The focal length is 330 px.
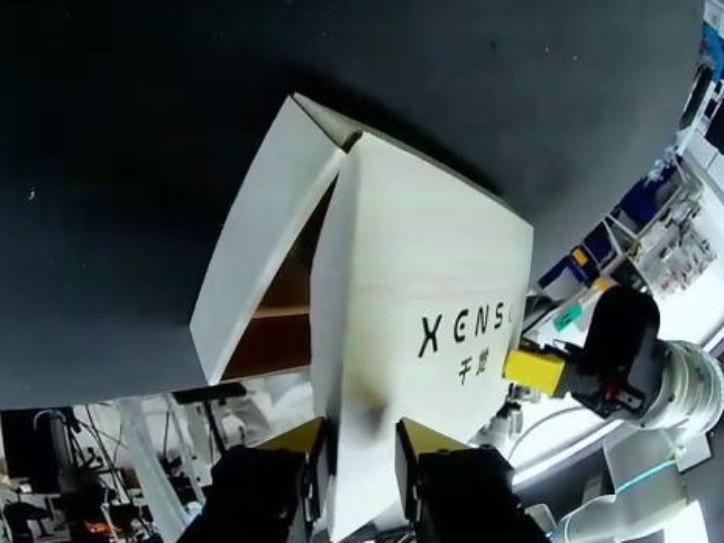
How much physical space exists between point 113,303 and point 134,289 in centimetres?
1.5

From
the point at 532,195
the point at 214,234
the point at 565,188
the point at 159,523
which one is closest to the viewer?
the point at 214,234

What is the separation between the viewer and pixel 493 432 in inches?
50.29

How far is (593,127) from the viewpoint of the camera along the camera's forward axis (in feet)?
0.752

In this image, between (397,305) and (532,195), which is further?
(532,195)

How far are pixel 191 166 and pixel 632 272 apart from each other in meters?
4.587

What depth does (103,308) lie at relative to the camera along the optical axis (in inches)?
4.94

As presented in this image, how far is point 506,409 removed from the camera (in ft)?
4.340

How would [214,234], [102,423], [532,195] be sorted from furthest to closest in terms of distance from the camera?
[102,423] > [532,195] > [214,234]

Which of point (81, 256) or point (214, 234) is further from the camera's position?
point (214, 234)

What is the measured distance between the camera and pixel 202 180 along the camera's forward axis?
0.371 ft

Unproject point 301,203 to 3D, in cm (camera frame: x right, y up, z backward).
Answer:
(-1.7, 1.9, -9.0)

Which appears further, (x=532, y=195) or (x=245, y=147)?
(x=532, y=195)

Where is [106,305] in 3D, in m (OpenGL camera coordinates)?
(-0.125, -0.013, -0.125)

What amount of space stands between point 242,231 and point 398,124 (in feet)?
0.277

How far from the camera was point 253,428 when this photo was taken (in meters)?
2.225

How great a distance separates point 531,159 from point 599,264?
4.374 m

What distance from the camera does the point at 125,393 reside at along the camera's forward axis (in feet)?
0.616

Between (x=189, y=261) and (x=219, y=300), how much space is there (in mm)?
25

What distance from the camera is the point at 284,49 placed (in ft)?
0.293

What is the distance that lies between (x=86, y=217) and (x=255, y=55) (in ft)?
0.276

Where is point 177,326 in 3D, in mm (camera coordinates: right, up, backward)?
(-108, -30, -169)

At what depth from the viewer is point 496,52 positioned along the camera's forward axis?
0.126 m
